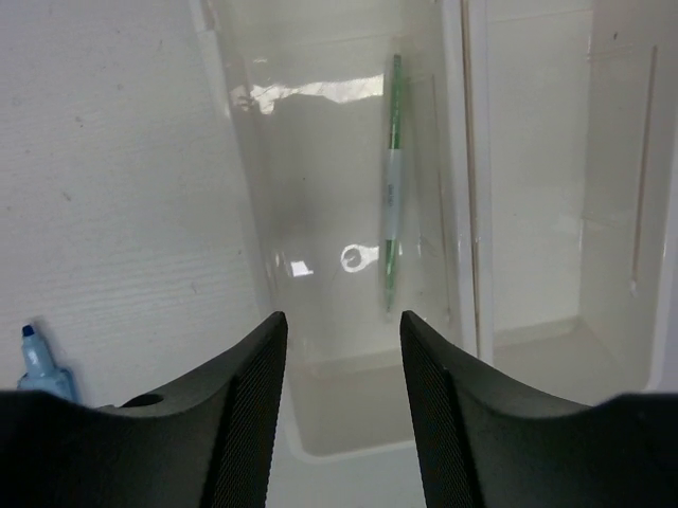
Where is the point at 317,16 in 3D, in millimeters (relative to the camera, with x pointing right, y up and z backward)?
(-14, 115, -194)

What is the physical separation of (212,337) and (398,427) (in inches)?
4.68

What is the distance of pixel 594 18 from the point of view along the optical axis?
8.04 inches

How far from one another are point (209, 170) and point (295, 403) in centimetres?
12.7

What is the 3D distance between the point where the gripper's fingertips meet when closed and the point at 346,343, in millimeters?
110

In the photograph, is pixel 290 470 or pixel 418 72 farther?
pixel 290 470

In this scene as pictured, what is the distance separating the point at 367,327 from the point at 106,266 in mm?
151

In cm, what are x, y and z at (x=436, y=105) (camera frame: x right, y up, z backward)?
(3.7, 6.4, -17.0)

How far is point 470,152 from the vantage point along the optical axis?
0.167 meters

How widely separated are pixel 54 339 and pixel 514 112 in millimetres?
285

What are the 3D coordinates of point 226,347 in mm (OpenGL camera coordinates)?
(-73, -52, -250)

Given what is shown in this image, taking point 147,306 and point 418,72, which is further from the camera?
point 147,306

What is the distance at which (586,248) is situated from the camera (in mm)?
245

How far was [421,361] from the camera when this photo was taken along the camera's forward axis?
4.43 inches

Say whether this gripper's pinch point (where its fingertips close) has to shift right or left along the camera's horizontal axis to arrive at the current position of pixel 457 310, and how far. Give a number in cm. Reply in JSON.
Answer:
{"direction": "right", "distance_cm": 5.2}

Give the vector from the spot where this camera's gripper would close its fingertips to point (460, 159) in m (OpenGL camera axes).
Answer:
(0.047, 0.059, -0.017)

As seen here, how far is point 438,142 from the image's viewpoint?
0.587 feet

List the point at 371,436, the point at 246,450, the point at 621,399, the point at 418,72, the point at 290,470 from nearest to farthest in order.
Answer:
the point at 621,399, the point at 246,450, the point at 418,72, the point at 371,436, the point at 290,470

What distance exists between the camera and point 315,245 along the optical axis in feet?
0.760

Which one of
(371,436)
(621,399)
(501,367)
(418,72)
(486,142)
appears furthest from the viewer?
(501,367)

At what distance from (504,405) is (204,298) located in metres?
0.199

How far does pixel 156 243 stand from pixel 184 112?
0.234 feet

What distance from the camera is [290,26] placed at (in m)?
0.194

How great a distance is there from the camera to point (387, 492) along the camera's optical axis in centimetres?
30.3

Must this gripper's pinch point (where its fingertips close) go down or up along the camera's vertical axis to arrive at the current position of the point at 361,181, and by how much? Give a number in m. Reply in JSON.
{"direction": "up", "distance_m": 0.060}

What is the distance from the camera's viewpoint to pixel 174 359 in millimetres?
249

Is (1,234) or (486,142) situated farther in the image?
(1,234)
